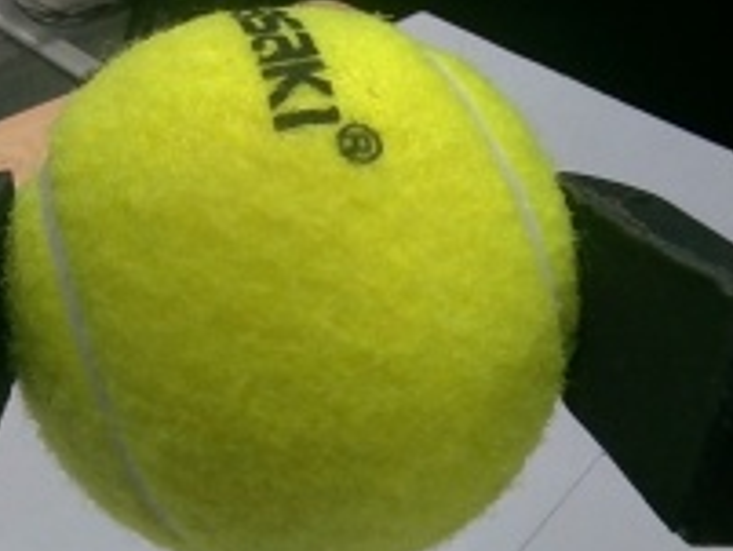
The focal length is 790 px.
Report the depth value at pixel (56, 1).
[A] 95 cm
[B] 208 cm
[B]
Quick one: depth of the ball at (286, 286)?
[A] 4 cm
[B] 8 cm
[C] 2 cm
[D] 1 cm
[B]
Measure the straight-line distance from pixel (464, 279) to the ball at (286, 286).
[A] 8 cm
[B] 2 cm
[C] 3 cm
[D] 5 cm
[B]
